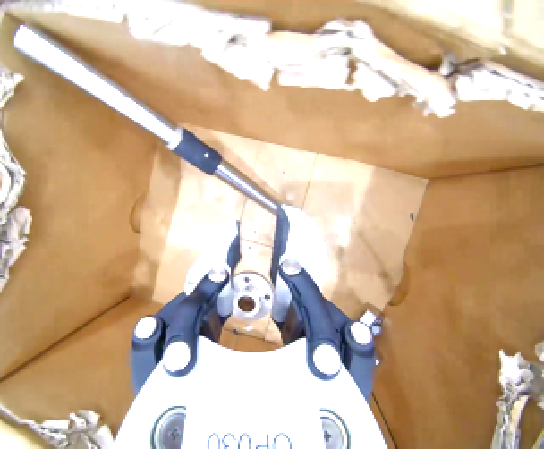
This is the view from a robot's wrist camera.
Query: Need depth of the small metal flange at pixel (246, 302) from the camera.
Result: approx. 23.4 centimetres
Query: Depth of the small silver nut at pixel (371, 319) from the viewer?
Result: approx. 20.4 centimetres
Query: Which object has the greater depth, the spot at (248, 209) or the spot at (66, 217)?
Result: the spot at (248, 209)
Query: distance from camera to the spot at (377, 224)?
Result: approx. 21.0 centimetres
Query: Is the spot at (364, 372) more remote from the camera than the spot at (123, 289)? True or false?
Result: false
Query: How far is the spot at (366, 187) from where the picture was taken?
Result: approx. 20.8 centimetres
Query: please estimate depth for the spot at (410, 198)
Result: approx. 20.7 centimetres
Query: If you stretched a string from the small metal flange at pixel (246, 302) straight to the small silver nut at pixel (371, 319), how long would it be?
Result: approx. 13.5 centimetres
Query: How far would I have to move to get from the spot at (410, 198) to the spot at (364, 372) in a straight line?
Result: approx. 20.2 centimetres
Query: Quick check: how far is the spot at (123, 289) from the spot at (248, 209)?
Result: approx. 17.6 centimetres
